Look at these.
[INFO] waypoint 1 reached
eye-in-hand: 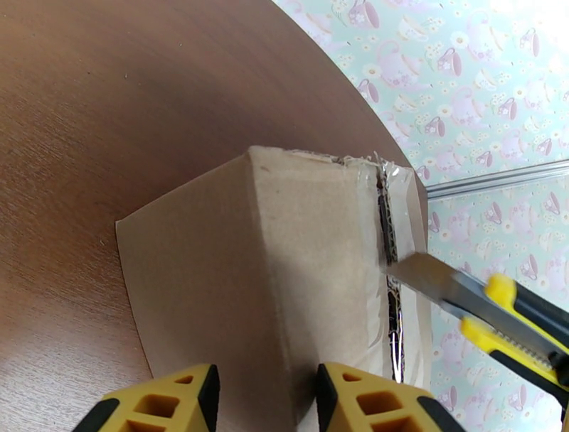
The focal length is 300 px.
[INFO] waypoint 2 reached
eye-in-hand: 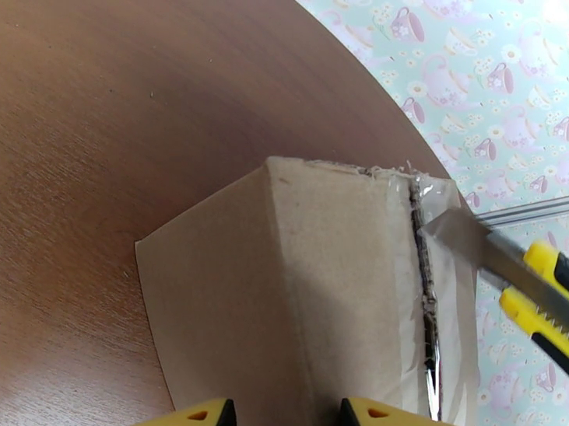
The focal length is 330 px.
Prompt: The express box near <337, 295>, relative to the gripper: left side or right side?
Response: Confirmed: right.

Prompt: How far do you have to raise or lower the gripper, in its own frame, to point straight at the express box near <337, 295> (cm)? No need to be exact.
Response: Jog 3 cm up.

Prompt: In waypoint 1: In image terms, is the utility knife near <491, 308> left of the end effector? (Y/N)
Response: N.

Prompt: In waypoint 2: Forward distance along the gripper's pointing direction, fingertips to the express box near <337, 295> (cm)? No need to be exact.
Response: About 2 cm, forward only.

